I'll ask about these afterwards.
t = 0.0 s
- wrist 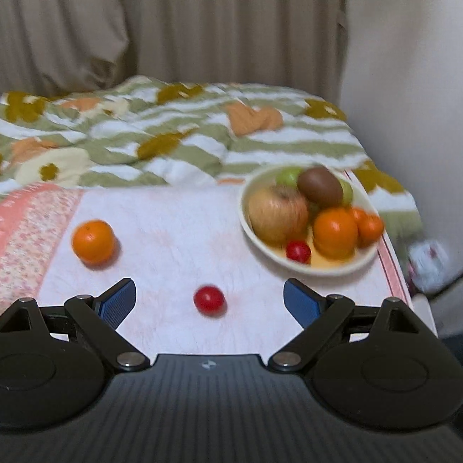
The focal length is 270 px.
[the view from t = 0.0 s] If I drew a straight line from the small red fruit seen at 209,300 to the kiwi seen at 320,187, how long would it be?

7.0 inches

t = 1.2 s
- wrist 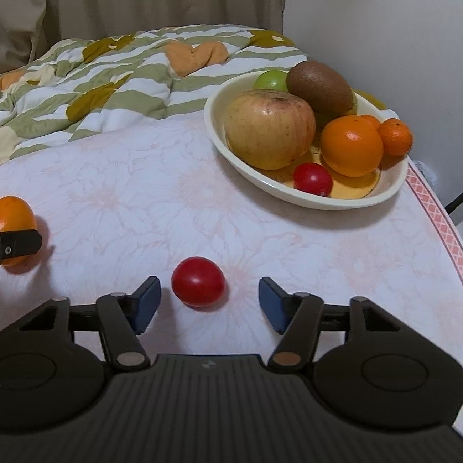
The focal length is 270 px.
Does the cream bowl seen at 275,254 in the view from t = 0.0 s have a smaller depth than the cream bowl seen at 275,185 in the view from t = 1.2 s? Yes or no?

no

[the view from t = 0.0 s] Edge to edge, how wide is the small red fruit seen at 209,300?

1.3 inches

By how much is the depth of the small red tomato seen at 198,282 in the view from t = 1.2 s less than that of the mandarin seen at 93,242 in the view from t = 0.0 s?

5.7 inches

